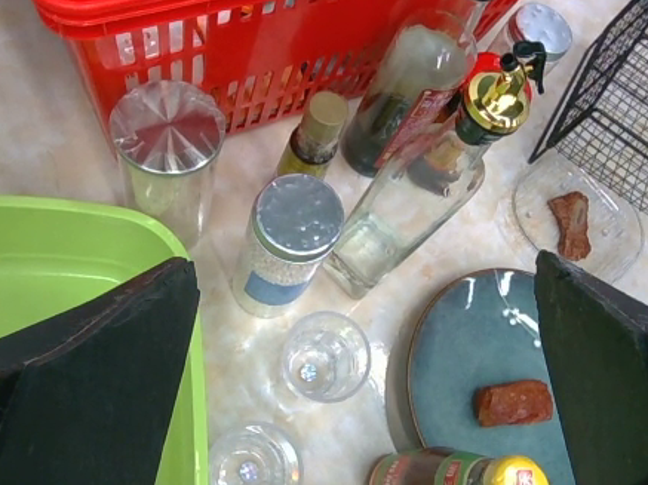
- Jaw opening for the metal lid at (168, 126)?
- 68 mm
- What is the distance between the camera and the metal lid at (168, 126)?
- 357 mm
